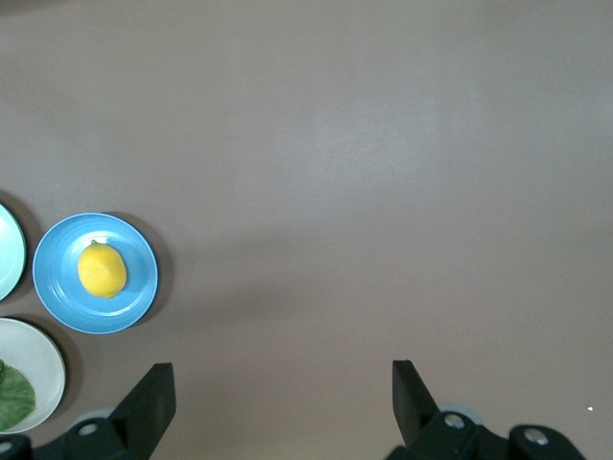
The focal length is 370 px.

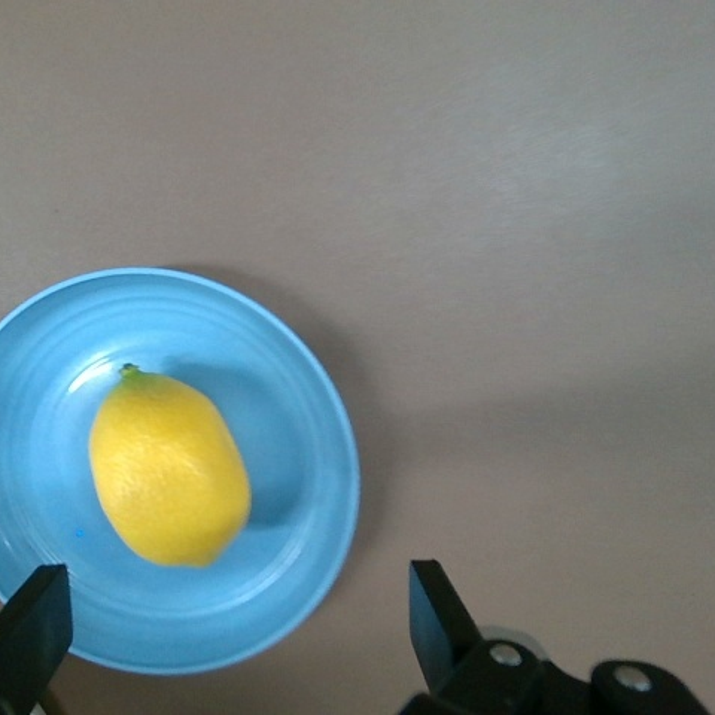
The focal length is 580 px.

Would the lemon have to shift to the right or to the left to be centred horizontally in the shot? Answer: right
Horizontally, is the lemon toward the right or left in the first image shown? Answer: left
